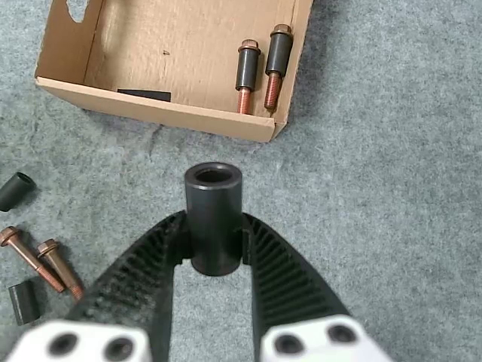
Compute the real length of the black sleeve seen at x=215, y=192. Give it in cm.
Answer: about 4.4 cm
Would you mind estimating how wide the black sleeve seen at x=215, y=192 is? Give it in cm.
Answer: about 2.0 cm
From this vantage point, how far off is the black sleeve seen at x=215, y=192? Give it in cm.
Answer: about 11.7 cm
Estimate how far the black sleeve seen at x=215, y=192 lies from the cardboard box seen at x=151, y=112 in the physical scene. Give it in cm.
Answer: about 18.0 cm
